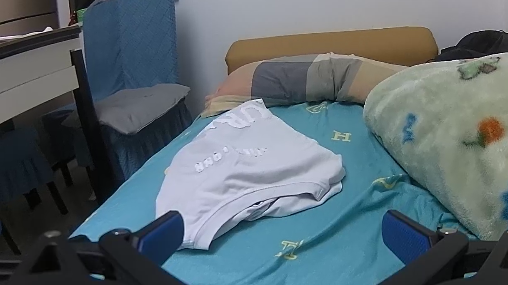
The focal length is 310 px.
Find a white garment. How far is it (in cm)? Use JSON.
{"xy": [247, 166], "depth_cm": 43.2}
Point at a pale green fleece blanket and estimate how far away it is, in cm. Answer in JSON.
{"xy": [494, 134], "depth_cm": 32.4}
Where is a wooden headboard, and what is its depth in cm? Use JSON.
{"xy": [406, 45], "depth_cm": 104.0}
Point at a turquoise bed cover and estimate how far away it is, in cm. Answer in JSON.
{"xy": [325, 250], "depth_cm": 34.6}
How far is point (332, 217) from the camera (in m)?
0.41
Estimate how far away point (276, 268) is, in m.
0.32
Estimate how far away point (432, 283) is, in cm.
6.4
